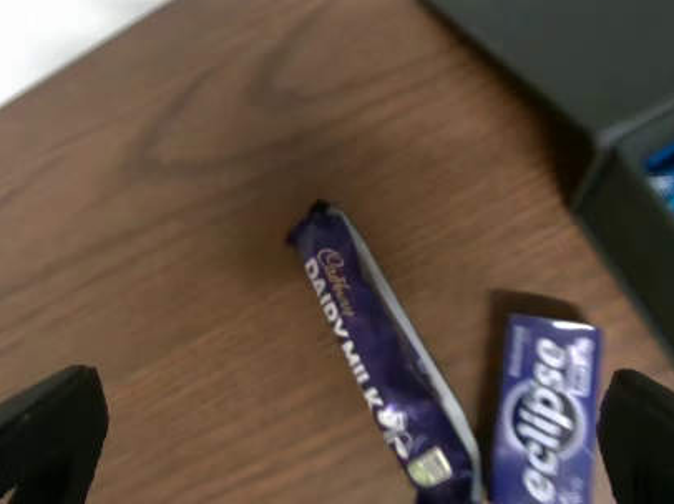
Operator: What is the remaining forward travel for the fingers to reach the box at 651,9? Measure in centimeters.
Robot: Approximately 13.9 cm
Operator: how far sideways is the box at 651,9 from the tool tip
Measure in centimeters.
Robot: 11.2 cm right
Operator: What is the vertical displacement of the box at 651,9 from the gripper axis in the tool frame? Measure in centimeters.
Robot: 5.1 cm up
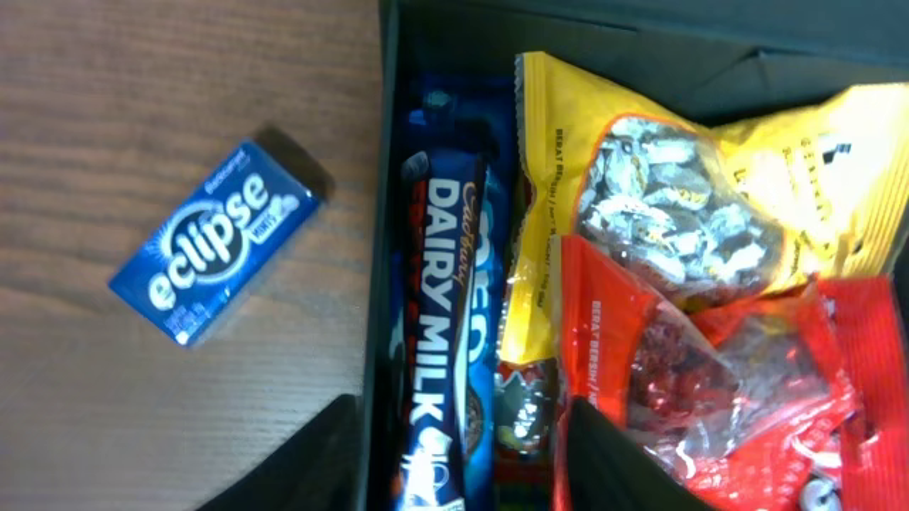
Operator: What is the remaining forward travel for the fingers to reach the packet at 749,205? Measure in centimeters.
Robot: Approximately 9.1 cm
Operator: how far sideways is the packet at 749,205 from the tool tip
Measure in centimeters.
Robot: 10.9 cm right
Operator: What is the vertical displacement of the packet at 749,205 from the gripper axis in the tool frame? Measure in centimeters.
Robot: 1.5 cm up
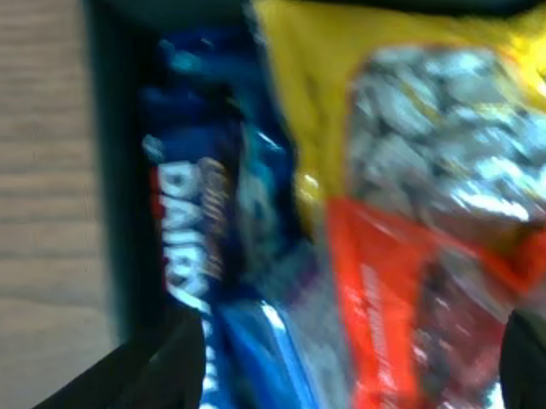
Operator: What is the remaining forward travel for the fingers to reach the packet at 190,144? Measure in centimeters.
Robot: Approximately 6.6 cm
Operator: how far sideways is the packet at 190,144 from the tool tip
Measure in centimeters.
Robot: 4.5 cm left
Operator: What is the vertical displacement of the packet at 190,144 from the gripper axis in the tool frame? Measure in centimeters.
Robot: 0.6 cm up
